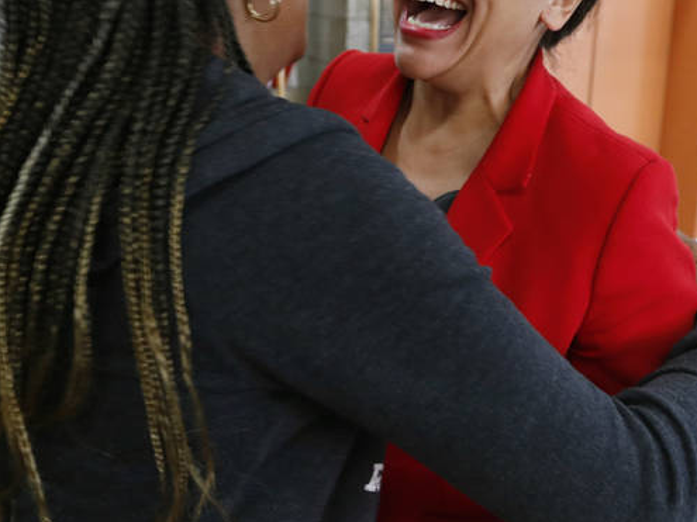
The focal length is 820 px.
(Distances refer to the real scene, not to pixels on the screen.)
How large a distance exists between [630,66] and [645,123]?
352mm

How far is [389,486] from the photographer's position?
3.45 ft

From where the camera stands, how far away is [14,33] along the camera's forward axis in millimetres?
673

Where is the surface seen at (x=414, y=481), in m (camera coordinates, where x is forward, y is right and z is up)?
(1.03, 0.08, -0.27)

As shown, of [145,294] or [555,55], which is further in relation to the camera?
[555,55]

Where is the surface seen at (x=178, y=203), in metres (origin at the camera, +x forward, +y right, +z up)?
(0.61, -0.13, 0.04)

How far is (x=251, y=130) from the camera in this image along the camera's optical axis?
63cm

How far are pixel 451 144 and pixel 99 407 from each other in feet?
2.58

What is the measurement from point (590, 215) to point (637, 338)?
0.16 m

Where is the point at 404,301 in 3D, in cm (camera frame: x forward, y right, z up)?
(58, 4, -3)

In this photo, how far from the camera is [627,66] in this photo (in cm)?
433

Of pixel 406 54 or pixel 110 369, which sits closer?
pixel 110 369

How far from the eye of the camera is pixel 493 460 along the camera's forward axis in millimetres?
623

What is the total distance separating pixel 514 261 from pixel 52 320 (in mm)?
615

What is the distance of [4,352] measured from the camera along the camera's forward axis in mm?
660

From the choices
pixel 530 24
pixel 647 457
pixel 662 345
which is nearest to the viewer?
pixel 647 457

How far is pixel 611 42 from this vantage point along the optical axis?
4.23 m

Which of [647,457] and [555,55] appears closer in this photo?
[647,457]

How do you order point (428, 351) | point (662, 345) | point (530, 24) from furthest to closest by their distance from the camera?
point (530, 24) → point (662, 345) → point (428, 351)

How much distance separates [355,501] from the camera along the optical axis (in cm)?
79

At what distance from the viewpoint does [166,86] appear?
0.66 meters

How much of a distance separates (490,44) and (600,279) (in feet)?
1.43

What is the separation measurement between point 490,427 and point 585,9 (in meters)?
0.90
